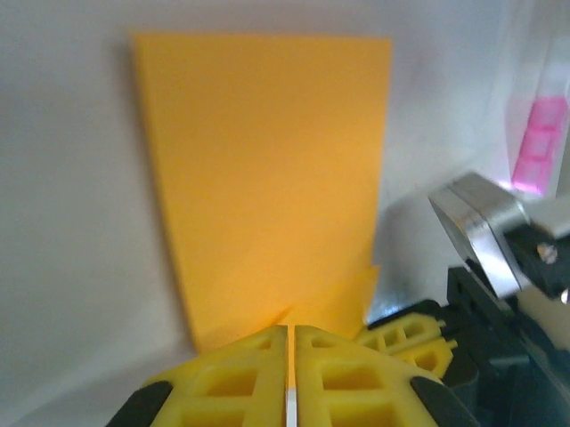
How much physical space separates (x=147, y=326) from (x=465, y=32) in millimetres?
223

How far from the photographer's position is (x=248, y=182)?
0.116 metres

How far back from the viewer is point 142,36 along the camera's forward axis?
84 millimetres

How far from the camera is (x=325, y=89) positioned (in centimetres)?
13.1

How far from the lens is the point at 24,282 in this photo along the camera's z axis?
3.11 inches

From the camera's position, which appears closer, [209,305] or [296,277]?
[209,305]

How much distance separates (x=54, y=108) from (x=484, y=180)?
0.497ft

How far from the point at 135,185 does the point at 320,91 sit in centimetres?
7.5

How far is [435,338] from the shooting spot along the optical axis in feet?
0.537

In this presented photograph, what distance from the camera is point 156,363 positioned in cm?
10.7

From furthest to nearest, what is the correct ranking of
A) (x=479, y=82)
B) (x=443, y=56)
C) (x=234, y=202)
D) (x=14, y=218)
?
1. (x=479, y=82)
2. (x=443, y=56)
3. (x=234, y=202)
4. (x=14, y=218)

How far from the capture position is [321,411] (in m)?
0.055

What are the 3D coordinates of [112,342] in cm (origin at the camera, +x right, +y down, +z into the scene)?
(-4.8, 3.6, 9.6)

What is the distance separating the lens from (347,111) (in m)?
0.143

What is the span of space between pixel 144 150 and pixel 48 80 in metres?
0.025

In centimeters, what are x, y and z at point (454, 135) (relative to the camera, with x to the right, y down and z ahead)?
(10.7, -4.9, 22.1)

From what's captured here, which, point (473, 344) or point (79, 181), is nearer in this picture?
point (79, 181)

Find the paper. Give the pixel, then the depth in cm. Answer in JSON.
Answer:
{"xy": [267, 169], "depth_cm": 12.0}
